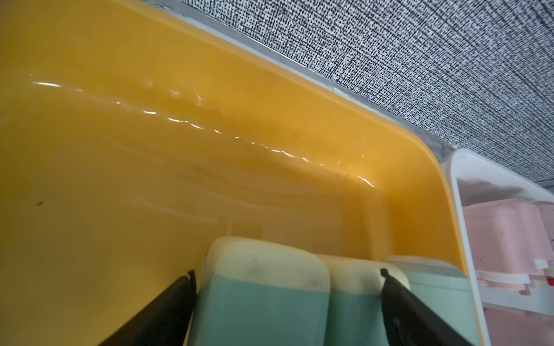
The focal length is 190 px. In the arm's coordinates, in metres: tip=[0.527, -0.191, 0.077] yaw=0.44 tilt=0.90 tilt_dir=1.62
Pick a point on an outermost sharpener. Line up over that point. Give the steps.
Outermost sharpener: pixel (261, 299)
Where the gripper would land: (283, 285)
Error right in the picture ~ -0.017 m
Error up in the picture ~ -0.001 m
Picture right, in the arm's axes = (cos(yaw), sin(yaw)) = (cos(0.44), sin(0.44)) = (0.905, 0.426)
Picture up, in the arm's axes = (-sin(yaw), cos(yaw)) = (-0.426, 0.905)
Move = error right * picture right + error up * picture up = -0.017 * (0.905, 0.426) + (-0.001) * (-0.426, 0.905) = (-0.015, -0.008) m
Goal = tip + move = (0.527, -0.191) + (-0.015, -0.008) = (0.512, -0.199) m
Distance to move = sqrt((-0.015)**2 + (-0.008)**2) = 0.017 m
Lined up before the move (within 0.02 m)? 0.017 < 0.02, so yes
